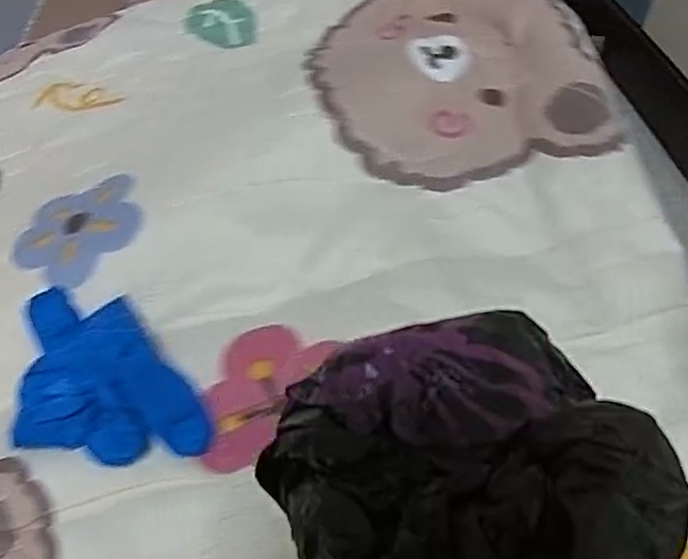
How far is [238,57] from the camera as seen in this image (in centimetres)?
47.5

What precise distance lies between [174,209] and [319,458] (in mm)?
274

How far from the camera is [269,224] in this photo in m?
0.346

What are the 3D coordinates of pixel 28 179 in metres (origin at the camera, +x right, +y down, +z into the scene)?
(-0.216, -0.080, 0.407)

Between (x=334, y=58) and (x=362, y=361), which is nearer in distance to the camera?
(x=362, y=361)

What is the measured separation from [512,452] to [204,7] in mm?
554

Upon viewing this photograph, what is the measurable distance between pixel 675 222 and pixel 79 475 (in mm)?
1231

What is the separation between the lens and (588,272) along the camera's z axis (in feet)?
1.063

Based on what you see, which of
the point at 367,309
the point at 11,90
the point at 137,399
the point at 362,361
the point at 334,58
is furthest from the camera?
the point at 11,90

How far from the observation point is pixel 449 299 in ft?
1.014

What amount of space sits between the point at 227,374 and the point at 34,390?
91mm

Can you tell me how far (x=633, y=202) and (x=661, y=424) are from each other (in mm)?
127

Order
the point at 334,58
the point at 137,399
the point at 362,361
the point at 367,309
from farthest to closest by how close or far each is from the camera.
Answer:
the point at 334,58, the point at 367,309, the point at 137,399, the point at 362,361

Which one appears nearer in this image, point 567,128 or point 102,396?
point 102,396

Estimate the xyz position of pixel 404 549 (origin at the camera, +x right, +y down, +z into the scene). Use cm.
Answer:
(0.7, 3.4, 7.8)

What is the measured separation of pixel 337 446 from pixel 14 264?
0.311 m

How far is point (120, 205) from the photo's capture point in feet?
1.147

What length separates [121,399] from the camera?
26.6 cm

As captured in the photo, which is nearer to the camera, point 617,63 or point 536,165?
point 536,165

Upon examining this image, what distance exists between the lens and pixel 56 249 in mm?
339

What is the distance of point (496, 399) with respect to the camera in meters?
0.092

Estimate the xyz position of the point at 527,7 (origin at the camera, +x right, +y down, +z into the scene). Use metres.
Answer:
(0.109, -0.189, 0.405)

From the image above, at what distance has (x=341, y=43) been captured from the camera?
0.445m
